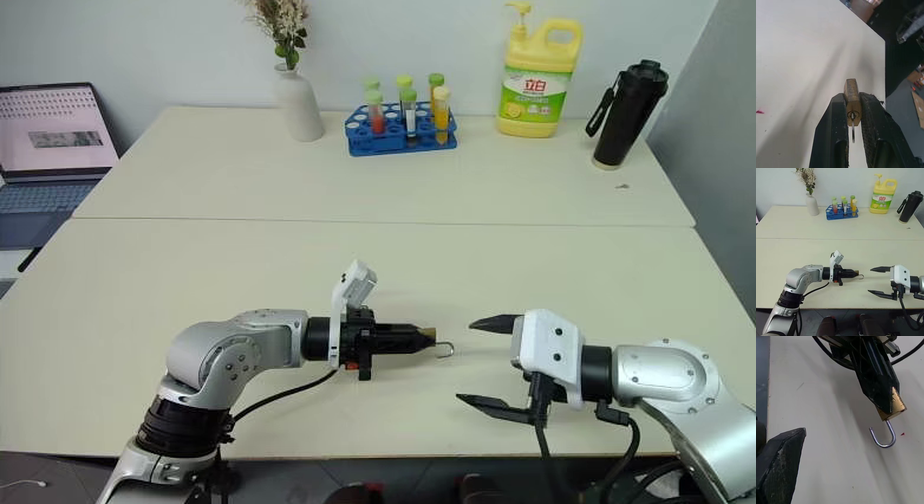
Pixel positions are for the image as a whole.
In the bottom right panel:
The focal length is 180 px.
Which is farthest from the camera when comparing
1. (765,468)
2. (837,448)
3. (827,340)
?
(837,448)

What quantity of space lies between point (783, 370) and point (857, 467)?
176mm

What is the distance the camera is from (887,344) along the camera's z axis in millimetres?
187

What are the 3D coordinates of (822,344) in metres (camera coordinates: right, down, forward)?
(-0.025, -0.109, 0.264)

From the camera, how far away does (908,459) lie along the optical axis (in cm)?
21.1

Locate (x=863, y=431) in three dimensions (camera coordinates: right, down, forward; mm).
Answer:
(29, 14, 226)

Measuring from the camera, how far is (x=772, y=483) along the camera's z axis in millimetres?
64

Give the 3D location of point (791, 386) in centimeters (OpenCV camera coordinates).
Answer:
(-6.7, -4.7, 25.5)

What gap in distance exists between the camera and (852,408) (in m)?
0.24

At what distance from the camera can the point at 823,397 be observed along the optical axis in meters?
0.25

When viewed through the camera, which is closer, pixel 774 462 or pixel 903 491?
pixel 774 462

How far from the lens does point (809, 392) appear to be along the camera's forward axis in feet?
0.83

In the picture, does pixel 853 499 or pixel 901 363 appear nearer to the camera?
pixel 853 499

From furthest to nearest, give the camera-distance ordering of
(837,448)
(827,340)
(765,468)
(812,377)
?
(812,377) > (837,448) > (827,340) > (765,468)

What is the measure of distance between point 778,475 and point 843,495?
0.13 meters

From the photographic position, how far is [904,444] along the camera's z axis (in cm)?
22.1

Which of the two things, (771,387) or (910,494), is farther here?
(771,387)

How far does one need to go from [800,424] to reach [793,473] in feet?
0.46

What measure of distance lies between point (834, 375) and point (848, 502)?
0.575 ft

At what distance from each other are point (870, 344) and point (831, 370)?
0.13 meters

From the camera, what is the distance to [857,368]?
165 mm

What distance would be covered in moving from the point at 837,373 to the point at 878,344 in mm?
109

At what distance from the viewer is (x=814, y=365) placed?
0.28 m
